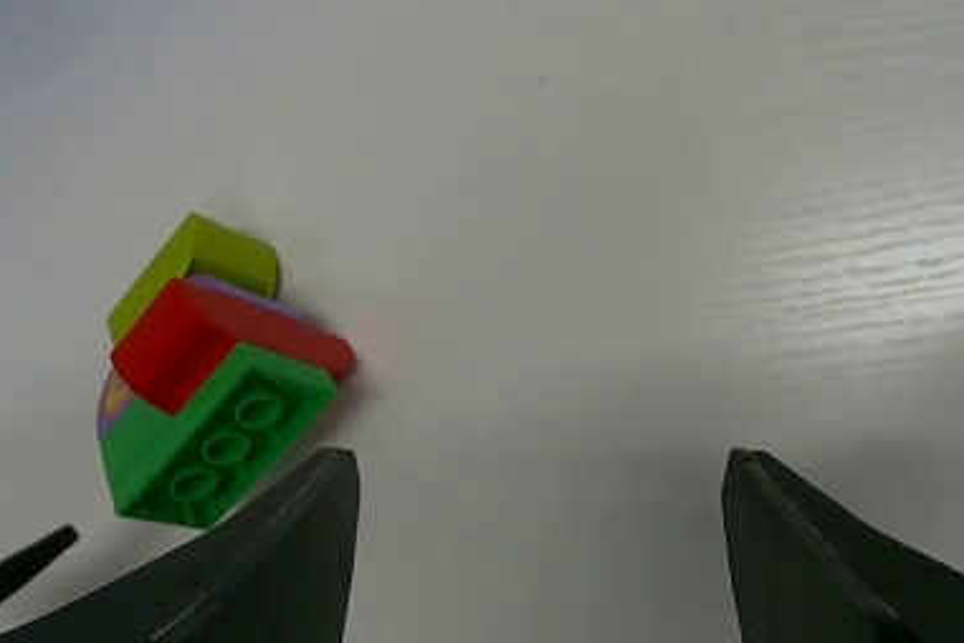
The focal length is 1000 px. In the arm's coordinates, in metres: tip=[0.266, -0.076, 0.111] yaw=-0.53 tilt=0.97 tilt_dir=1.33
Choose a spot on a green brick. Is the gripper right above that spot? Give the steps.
Green brick: at (261, 401)
Where the gripper would land: (727, 437)
Gap right in the picture ~ -0.121 m
Gap up in the picture ~ 0.010 m
Picture right, in the arm's axes = (cos(yaw), sin(yaw)) = (cos(-0.53), sin(-0.53)) = (0.863, -0.506)
Picture up, in the arm's axes = (-sin(yaw), cos(yaw)) = (0.506, 0.863)
Move = gap right * picture right + gap up * picture up = -0.121 * (0.863, -0.506) + 0.010 * (0.506, 0.863) = (-0.099, 0.070) m
Target = tip + move = (0.266, -0.076) + (-0.099, 0.070) = (0.167, -0.006) m
Length of the move = sqrt((-0.099)**2 + 0.070**2) = 0.121 m
Lined up (within 0.02 m)? 0.121 >= 0.02, so no
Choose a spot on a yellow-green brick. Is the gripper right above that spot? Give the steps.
Yellow-green brick: at (203, 249)
Where the gripper would land: (727, 437)
Gap right in the picture ~ -0.148 m
Gap up in the picture ~ 0.056 m
Picture right, in the arm's axes = (cos(yaw), sin(yaw)) = (cos(-0.53), sin(-0.53)) = (0.863, -0.506)
Picture up, in the arm's axes = (-sin(yaw), cos(yaw)) = (0.506, 0.863)
Move = gap right * picture right + gap up * picture up = -0.148 * (0.863, -0.506) + 0.056 * (0.506, 0.863) = (-0.099, 0.123) m
Target = tip + move = (0.266, -0.076) + (-0.099, 0.123) = (0.167, 0.047) m
Length of the move = sqrt((-0.099)**2 + 0.123**2) = 0.158 m
Lined up (within 0.02 m)? 0.158 >= 0.02, so no
